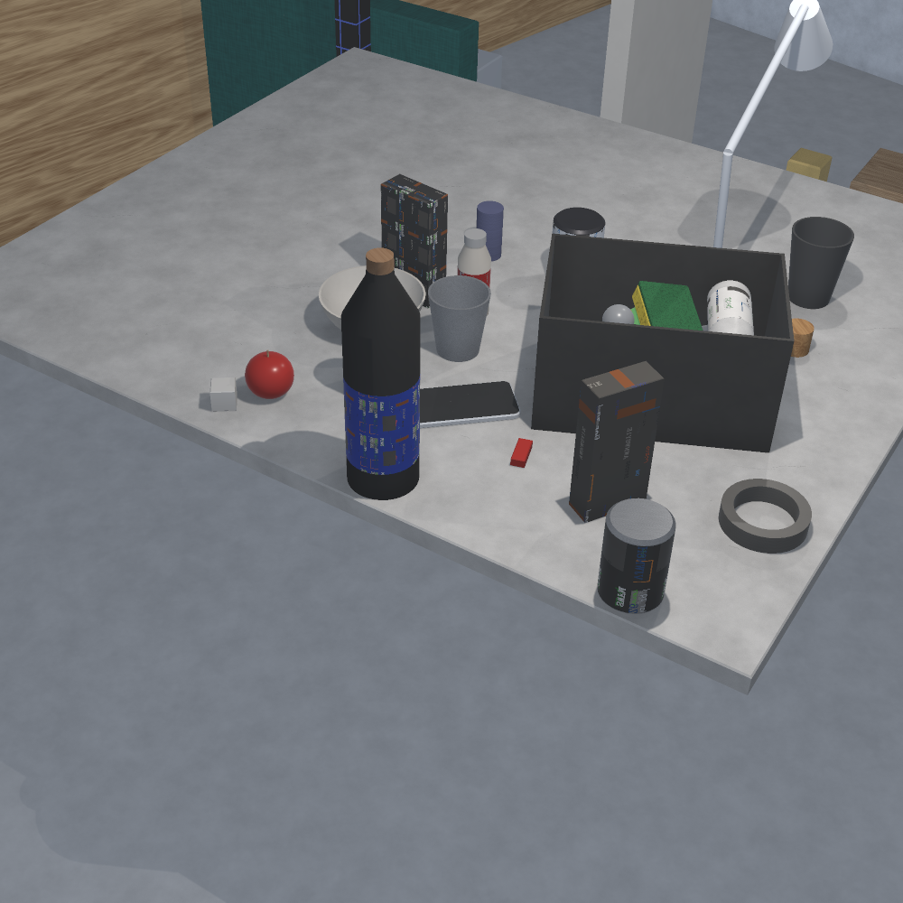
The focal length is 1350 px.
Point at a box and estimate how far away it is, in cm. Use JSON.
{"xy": [614, 439], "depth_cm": 151.4}
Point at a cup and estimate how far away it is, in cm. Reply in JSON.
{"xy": [816, 259], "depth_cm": 188.2}
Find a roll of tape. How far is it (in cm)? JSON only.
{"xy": [761, 535], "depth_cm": 153.4}
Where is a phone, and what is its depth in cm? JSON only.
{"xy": [468, 404], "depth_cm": 173.9}
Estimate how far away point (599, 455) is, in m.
1.518
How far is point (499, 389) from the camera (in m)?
1.765
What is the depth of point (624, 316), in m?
1.656
